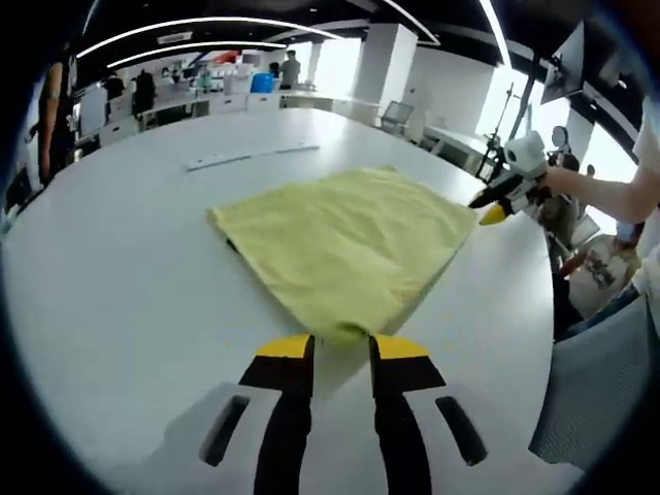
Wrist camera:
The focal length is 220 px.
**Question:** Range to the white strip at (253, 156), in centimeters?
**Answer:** around 37 centimeters

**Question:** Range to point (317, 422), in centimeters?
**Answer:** around 10 centimeters

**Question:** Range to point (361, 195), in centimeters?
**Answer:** around 31 centimeters

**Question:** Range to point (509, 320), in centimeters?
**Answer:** around 18 centimeters

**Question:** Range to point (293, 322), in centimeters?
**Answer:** around 15 centimeters

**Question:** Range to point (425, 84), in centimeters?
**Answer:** around 366 centimeters

